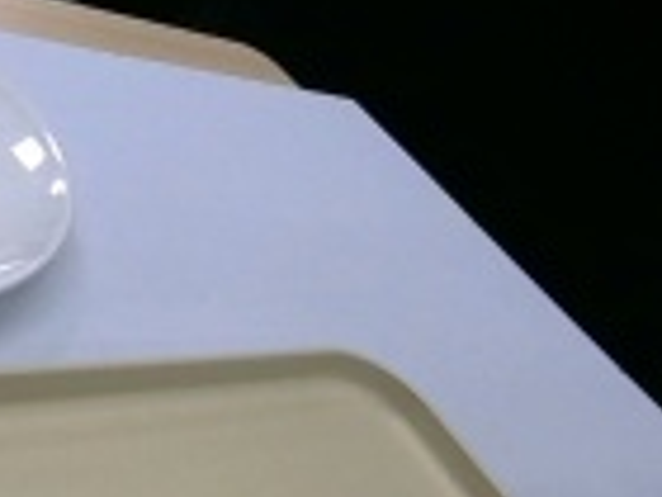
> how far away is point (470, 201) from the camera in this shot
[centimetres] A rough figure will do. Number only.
135
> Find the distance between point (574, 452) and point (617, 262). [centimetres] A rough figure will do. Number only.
83
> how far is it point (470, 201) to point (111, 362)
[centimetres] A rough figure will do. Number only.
108
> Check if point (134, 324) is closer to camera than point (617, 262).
yes
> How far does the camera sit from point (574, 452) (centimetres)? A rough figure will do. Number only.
46
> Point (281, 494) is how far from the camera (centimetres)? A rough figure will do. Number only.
32
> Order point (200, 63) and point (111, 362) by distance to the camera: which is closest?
point (111, 362)
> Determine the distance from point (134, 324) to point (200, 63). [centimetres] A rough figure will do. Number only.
33
